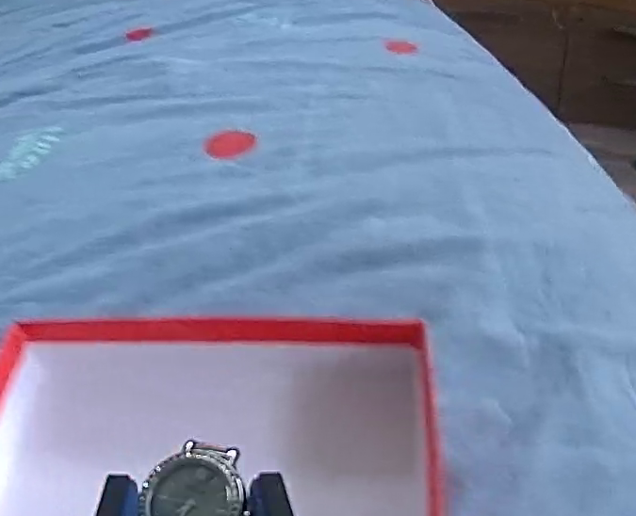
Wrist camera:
The surface at column 551, row 83 has a depth from the camera of 1.529 m.
The distance between the camera and the watch at column 191, row 507 comes out to 0.110 m.
The distance from the surface at column 236, row 3 to the surface at column 70, row 338 is 0.722 m.
Comparing the surface at column 236, row 3 and the surface at column 137, row 264, the more distant object is the surface at column 236, row 3.
Comparing the surface at column 70, row 338 and the surface at column 625, row 89, the smaller distance from the camera belongs to the surface at column 70, row 338.
